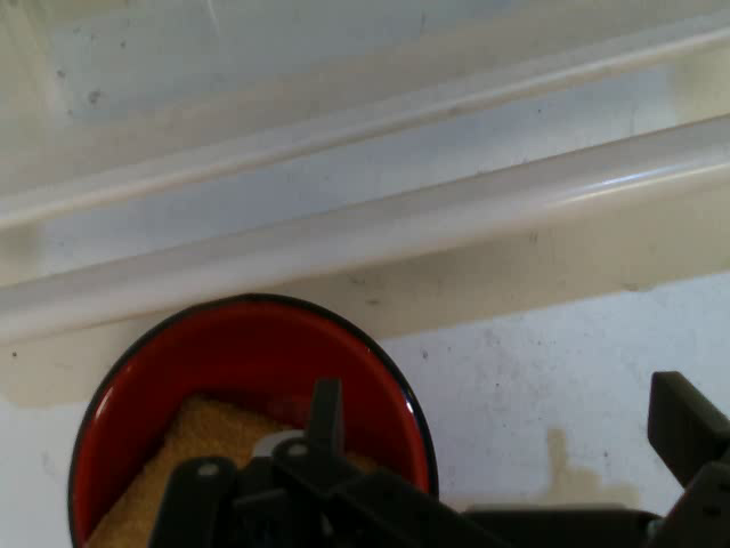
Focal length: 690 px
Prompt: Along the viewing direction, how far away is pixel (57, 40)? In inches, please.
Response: 15.5in

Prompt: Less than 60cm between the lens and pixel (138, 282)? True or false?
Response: true

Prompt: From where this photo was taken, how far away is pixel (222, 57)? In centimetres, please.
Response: 38.2cm

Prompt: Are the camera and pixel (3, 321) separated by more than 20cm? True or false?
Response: true

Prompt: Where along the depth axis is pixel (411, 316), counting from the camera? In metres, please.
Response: 0.351m

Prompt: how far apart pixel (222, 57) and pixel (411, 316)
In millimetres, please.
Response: 176mm

